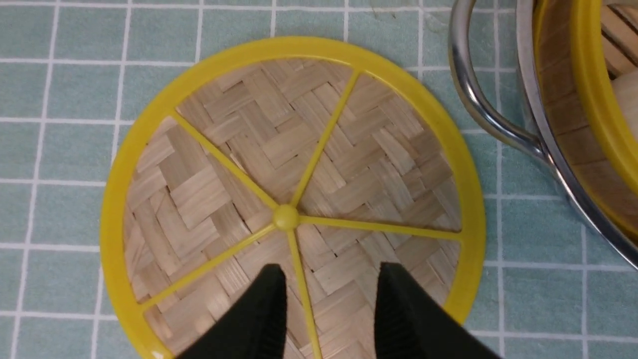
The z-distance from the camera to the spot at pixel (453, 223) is 25.6 centimeters.
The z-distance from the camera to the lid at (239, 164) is 25.7 centimeters.
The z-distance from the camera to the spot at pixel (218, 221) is 25.3 centimeters.
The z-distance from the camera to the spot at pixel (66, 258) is 27.3 centimeters.
